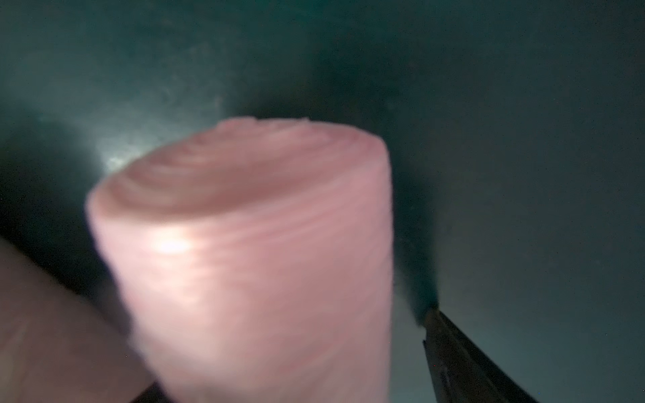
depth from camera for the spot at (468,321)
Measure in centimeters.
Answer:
9.6 cm.
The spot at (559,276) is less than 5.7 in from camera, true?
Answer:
Yes.
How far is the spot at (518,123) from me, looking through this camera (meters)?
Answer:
0.062 m.
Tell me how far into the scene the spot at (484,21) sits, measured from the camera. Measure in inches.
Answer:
2.1 in.
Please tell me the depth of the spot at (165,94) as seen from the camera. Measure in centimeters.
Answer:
6.1 cm.
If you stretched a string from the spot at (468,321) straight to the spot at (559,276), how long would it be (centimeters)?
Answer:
3.6 cm.
